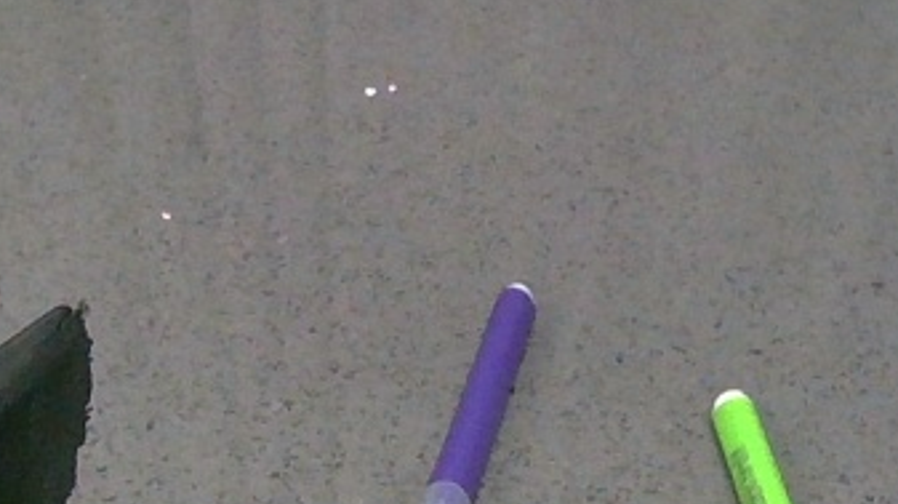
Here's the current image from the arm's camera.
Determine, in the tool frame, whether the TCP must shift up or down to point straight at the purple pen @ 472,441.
down

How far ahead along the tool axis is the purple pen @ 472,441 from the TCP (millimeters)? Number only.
175

